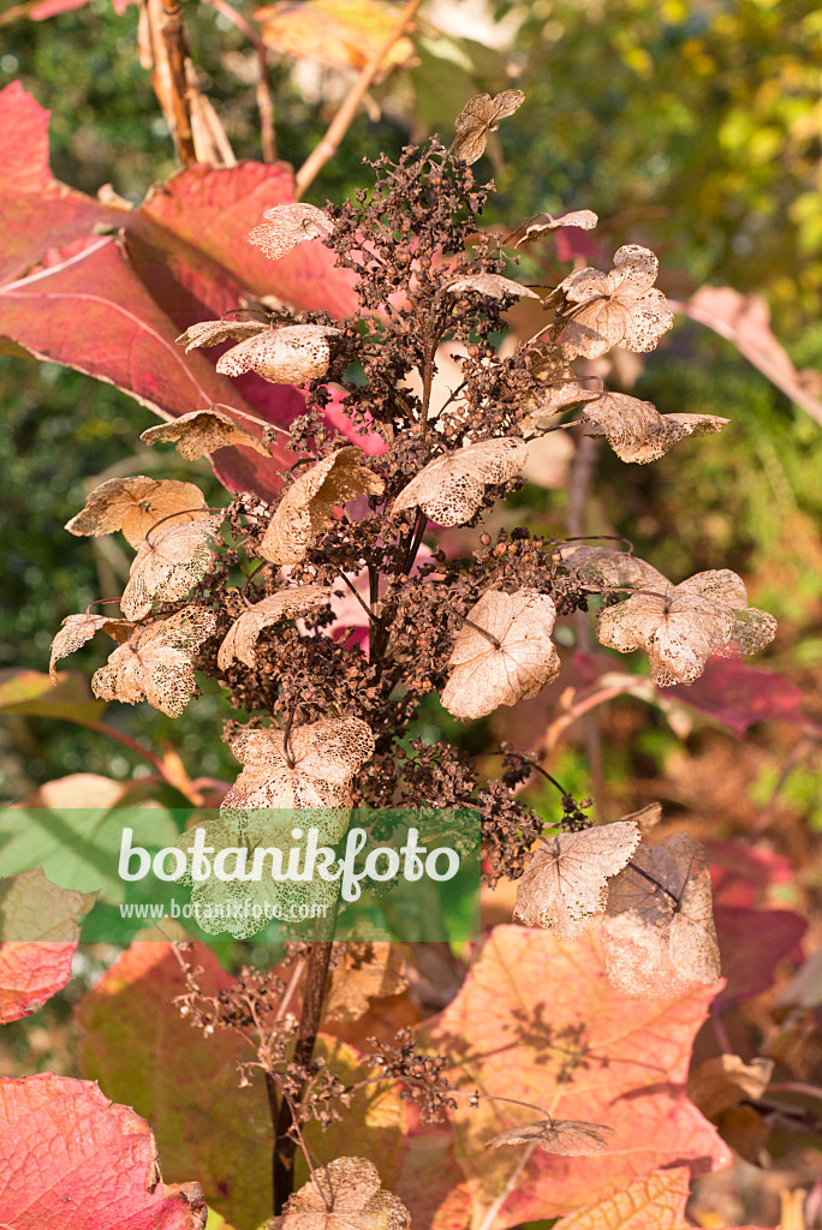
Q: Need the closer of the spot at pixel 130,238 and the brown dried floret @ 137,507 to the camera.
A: The brown dried floret @ 137,507 is closer to the camera.
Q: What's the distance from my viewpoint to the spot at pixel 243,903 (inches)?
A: Its depth is about 10.8 in.
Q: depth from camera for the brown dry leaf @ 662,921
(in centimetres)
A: Roughly 27.9 cm from the viewpoint.
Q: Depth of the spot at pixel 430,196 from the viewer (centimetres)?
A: Looks like 27.1 cm.
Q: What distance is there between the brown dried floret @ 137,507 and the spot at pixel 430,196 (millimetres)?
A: The distance is about 91 mm.
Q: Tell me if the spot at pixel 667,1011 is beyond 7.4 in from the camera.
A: yes
